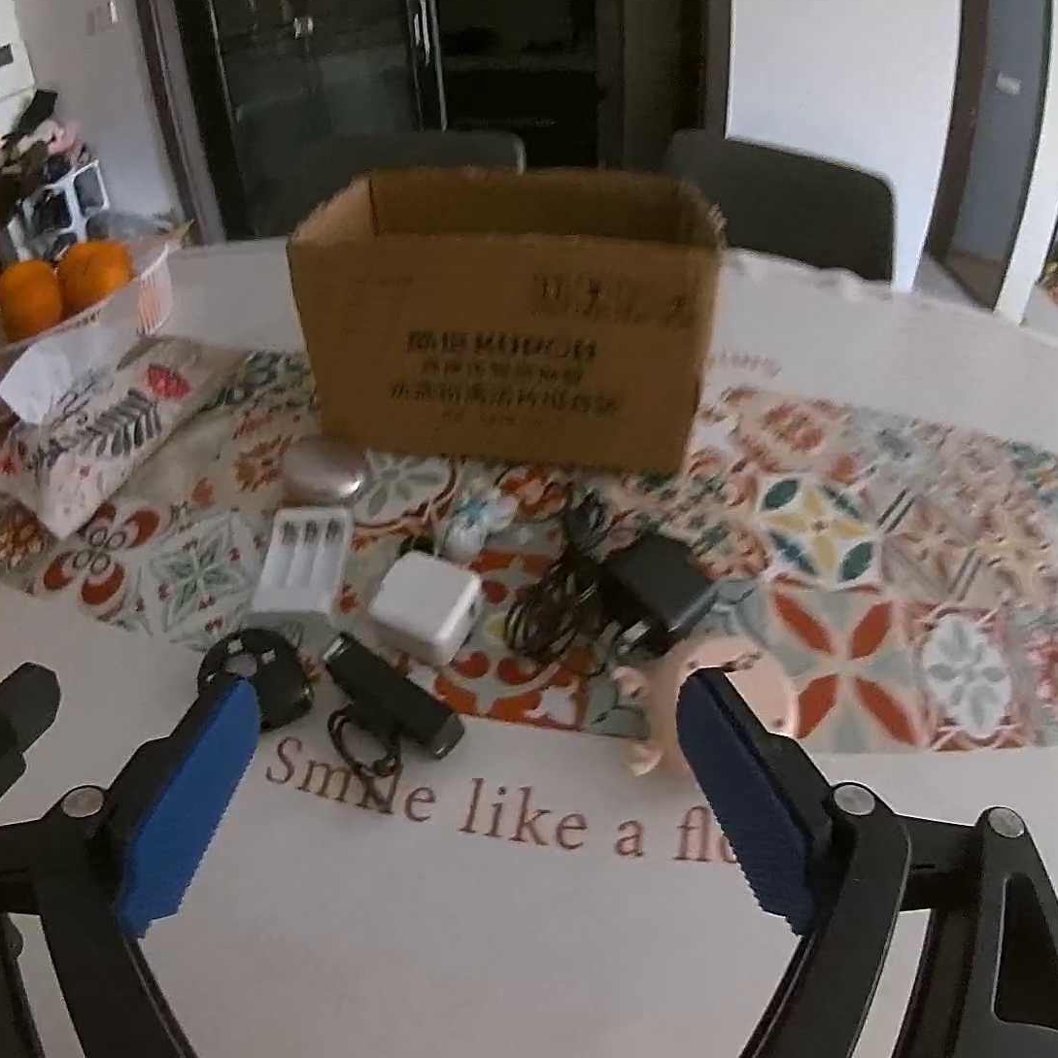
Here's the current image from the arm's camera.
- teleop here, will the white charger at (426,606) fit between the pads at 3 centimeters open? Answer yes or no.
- No.
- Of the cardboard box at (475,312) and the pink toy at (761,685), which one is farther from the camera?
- The cardboard box.
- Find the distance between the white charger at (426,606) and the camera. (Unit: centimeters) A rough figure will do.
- About 28 centimeters.
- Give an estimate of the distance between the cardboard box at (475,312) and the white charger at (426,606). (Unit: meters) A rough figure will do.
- About 0.15 meters.
